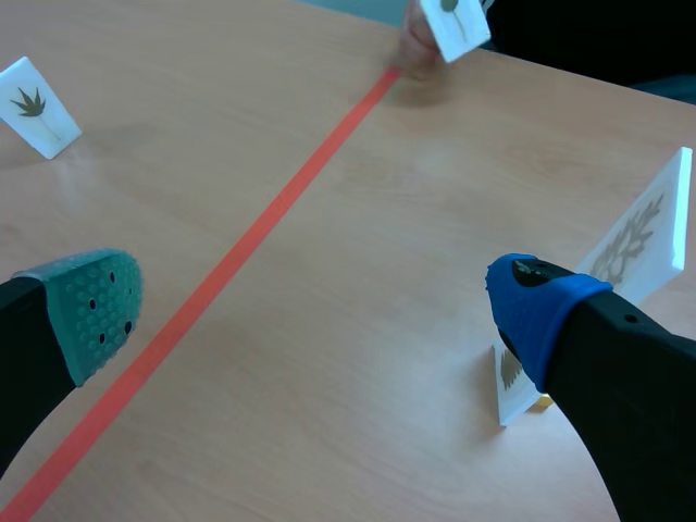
Seen from the camera, the spot at pixel 485,203 lies at a depth of 17.0 inches.
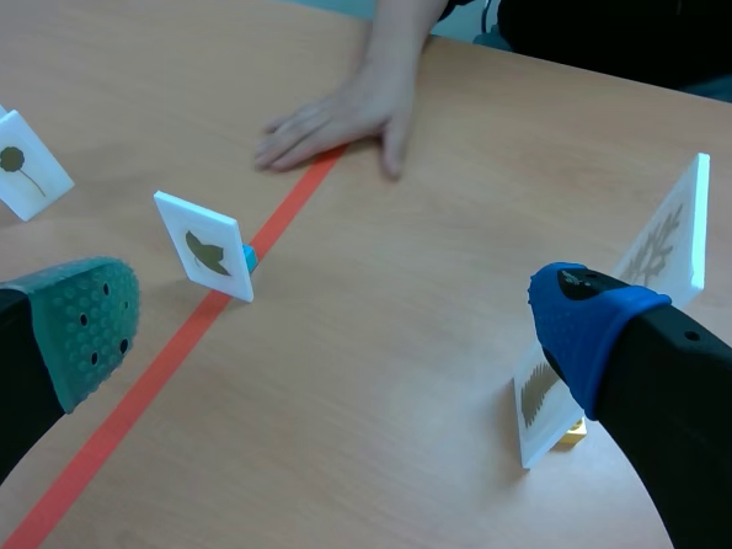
Seen from the camera, the spot at pixel 255,299 lies at a depth of 15.5 inches.
